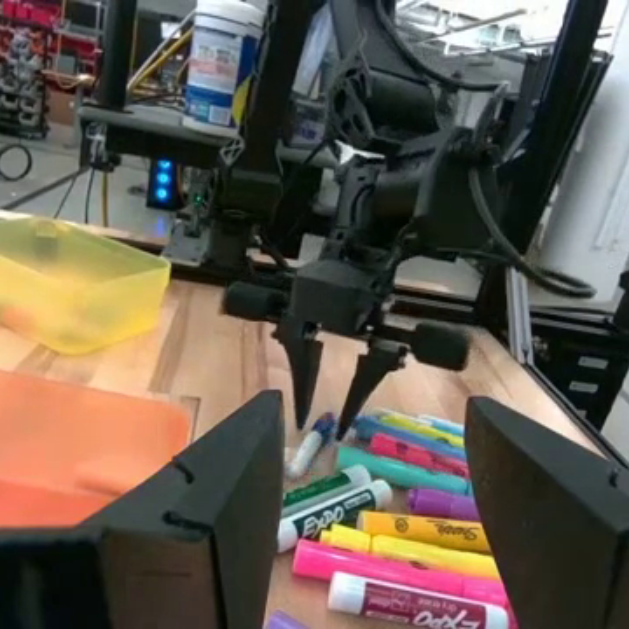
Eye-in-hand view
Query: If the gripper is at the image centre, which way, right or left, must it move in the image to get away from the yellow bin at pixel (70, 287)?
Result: Right
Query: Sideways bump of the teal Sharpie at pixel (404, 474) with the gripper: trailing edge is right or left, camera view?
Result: Left
